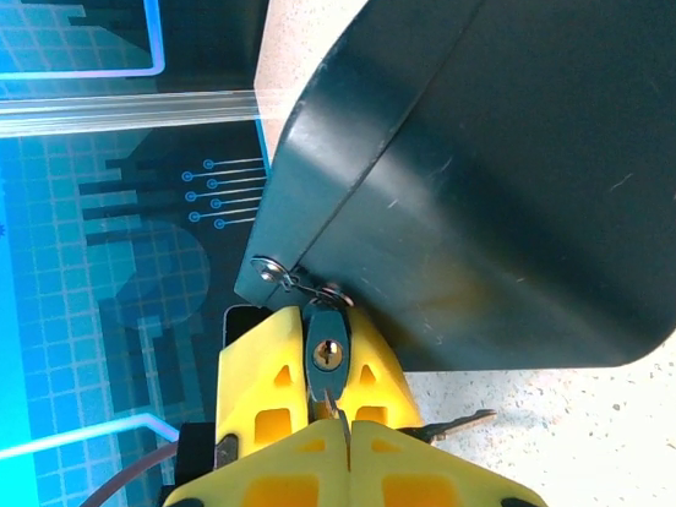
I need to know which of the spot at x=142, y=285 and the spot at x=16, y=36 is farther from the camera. The spot at x=142, y=285.
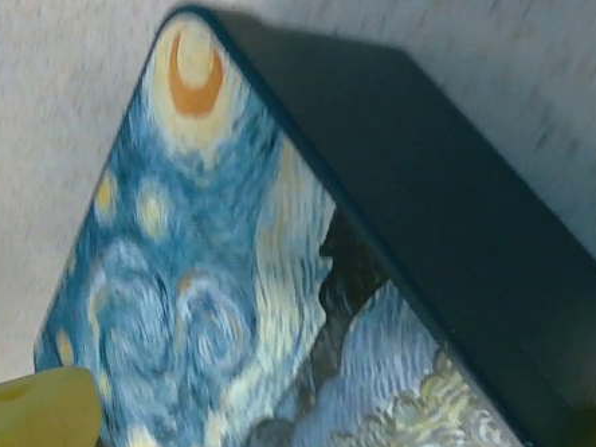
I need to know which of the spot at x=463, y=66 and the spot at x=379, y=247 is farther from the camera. The spot at x=463, y=66.
